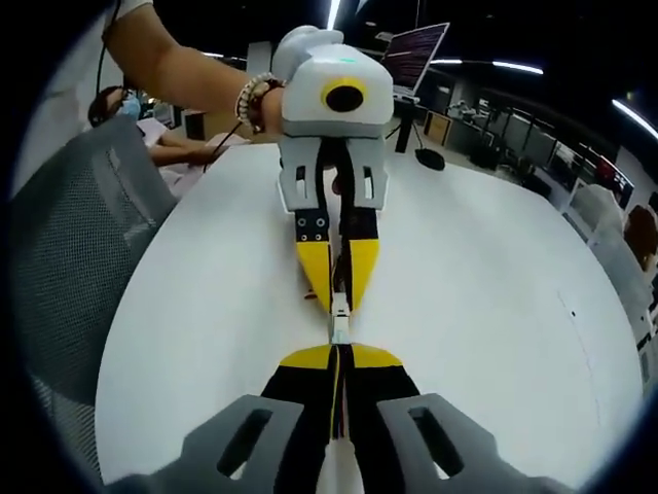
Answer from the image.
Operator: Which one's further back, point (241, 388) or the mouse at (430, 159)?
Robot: the mouse at (430, 159)
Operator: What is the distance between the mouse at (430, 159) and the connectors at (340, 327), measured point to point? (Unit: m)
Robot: 0.478 m
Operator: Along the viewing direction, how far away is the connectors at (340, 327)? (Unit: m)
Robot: 0.134 m
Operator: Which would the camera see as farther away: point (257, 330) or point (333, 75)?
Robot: point (257, 330)
